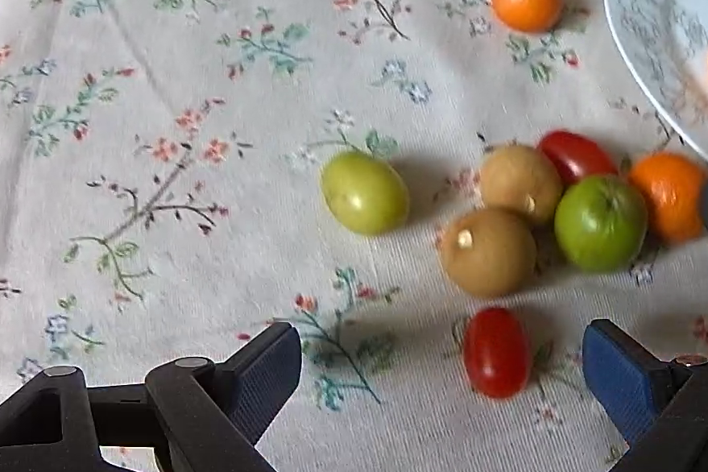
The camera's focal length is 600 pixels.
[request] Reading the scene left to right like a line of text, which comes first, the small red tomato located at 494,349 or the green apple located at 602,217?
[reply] the small red tomato
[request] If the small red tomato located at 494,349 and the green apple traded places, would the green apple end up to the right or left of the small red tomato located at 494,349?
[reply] left
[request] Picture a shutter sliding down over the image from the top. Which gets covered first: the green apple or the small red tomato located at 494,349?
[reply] the green apple
